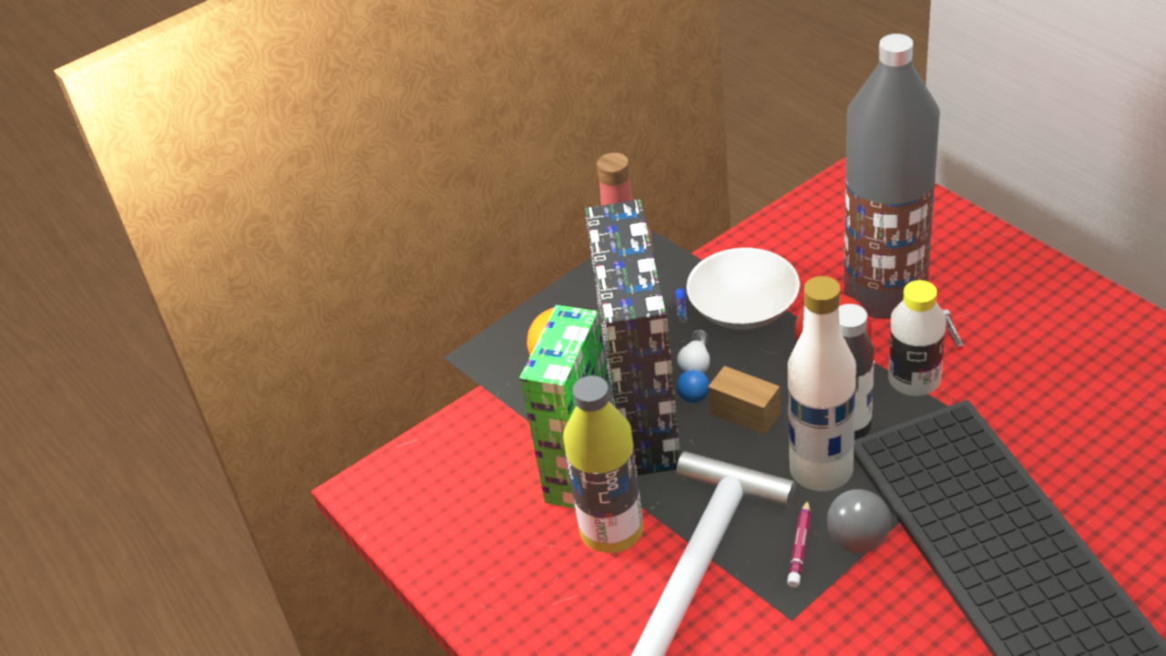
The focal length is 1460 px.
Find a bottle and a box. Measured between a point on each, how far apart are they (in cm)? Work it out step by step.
Bottle: at (602, 470), depth ≈ 127.3 cm
Box: at (635, 332), depth ≈ 128.5 cm
Offset across the image ≈ 12.4 cm
Depth offset = 128.5 − 127.3 = 1.2 cm
Distance = √(offset across the image² + depth offset²) = √(12.4² + 1.2²) = 12.5 cm
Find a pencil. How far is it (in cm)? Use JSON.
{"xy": [799, 547], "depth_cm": 132.0}
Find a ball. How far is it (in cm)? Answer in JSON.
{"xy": [692, 386], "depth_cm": 145.5}
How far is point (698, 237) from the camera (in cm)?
209.2
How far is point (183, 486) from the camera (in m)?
2.621
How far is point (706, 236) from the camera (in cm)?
210.3
